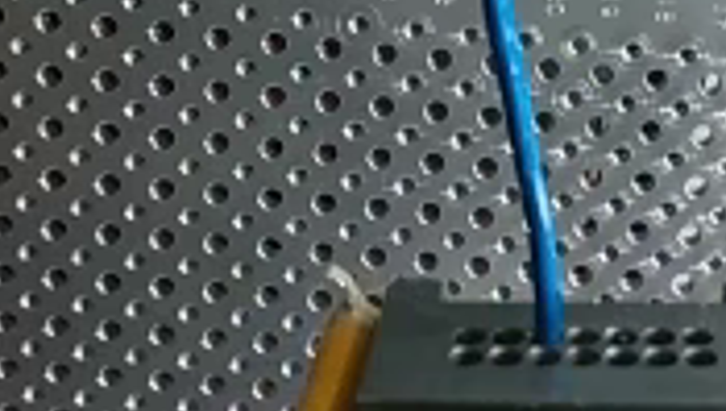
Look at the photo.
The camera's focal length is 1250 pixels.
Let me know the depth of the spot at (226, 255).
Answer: 493 millimeters
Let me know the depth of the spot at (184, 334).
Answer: 506 millimeters
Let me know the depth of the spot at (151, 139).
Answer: 481 millimeters
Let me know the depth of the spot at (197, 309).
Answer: 505 millimeters
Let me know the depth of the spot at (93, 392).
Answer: 520 millimeters
